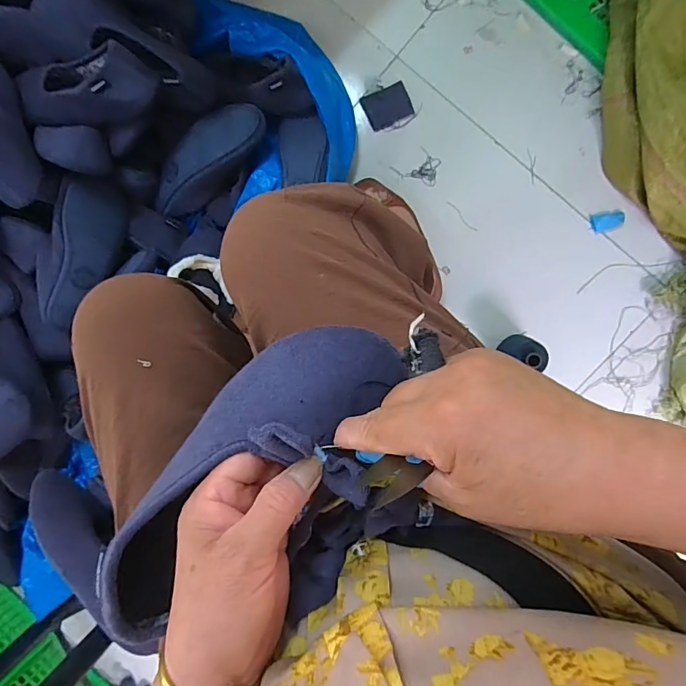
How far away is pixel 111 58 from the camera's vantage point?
0.61 m

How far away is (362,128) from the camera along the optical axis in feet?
2.52

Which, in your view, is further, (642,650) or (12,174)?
(12,174)

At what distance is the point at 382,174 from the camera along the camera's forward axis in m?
0.77

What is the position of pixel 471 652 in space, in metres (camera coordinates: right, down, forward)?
(0.054, 0.129, 0.184)

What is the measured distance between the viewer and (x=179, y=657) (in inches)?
8.21

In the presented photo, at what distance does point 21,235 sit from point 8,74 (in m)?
0.23

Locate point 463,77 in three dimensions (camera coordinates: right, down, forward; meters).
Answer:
(0.203, -0.449, 0.748)

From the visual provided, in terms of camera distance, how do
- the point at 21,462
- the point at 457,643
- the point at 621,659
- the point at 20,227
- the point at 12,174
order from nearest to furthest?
the point at 621,659, the point at 457,643, the point at 12,174, the point at 20,227, the point at 21,462

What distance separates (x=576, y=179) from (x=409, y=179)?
0.28 m

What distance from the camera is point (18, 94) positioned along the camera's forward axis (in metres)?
0.66

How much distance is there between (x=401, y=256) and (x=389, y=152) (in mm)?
462

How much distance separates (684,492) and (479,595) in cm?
12.1

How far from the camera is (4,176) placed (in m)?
0.60

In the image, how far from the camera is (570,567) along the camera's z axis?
24.8cm

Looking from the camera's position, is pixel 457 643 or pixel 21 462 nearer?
pixel 457 643

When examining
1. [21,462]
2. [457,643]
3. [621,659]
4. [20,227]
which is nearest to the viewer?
[621,659]

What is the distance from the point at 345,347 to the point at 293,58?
0.59m

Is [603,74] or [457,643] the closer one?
[457,643]

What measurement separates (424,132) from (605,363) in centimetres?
49.9

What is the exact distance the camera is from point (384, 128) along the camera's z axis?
76.6cm

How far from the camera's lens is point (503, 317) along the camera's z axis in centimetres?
76.3

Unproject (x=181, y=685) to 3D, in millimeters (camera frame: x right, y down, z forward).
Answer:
(-76, 161, 208)
